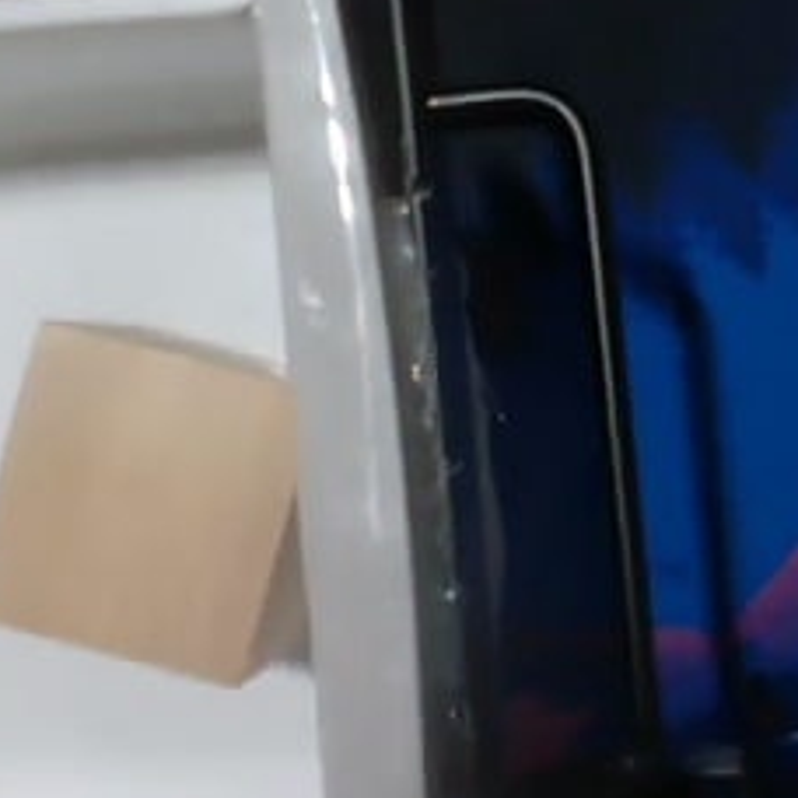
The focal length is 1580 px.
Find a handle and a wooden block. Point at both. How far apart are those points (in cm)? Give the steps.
Handle: at (617, 425), depth ≈ 24.8 cm
Wooden block: at (134, 512), depth ≈ 25.7 cm
Offset in the image plane ≈ 7.9 cm
Depth offset = 25.7 - 24.8 = 0.9 cm
Straight-line distance = √(offset in the image plane² + depth offset²) = √(7.9² + 0.9²) = 8.0 cm
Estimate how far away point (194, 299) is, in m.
0.307
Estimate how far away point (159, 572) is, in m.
0.256
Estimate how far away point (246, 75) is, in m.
0.260
